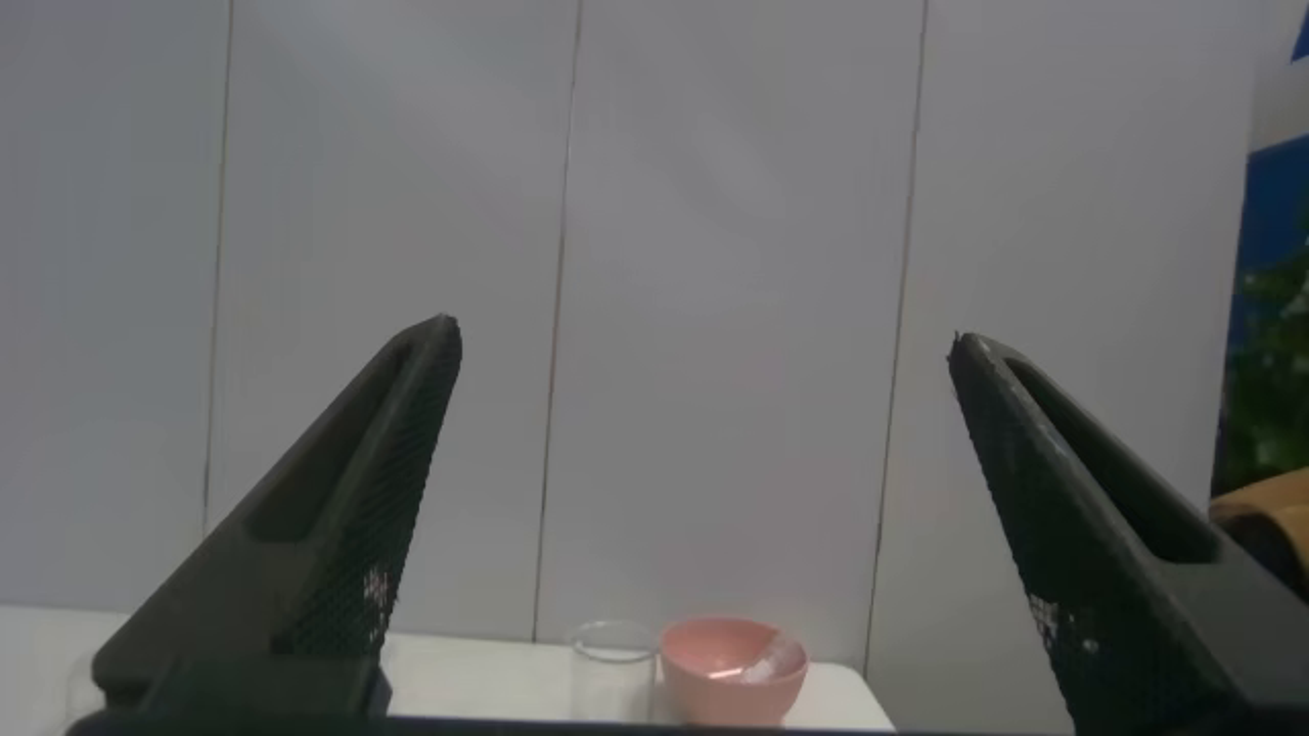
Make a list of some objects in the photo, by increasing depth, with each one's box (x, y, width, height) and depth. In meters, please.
1. clear glass cup: [569, 622, 88, 102], 0.650 m
2. pink bowl: [661, 617, 147, 109], 0.712 m

